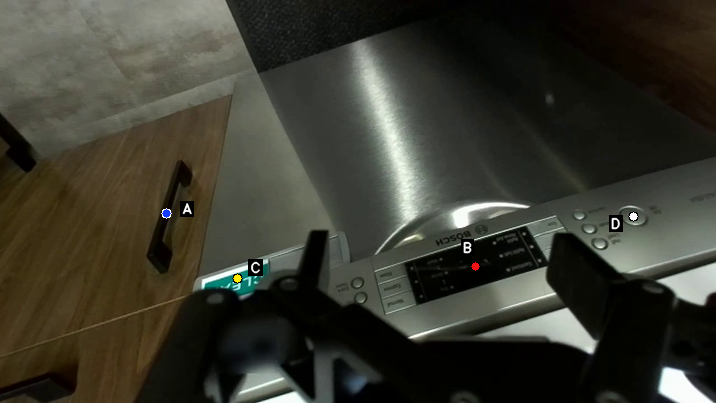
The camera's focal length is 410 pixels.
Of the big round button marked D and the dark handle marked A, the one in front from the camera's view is the big round button.
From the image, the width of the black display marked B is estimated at 42 mm.
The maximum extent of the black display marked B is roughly 120 mm.
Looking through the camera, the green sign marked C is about 448 mm away.
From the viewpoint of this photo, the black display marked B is 375 mm away.
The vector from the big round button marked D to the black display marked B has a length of 151 mm.
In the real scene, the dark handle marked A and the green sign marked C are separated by 199 mm, point to point.
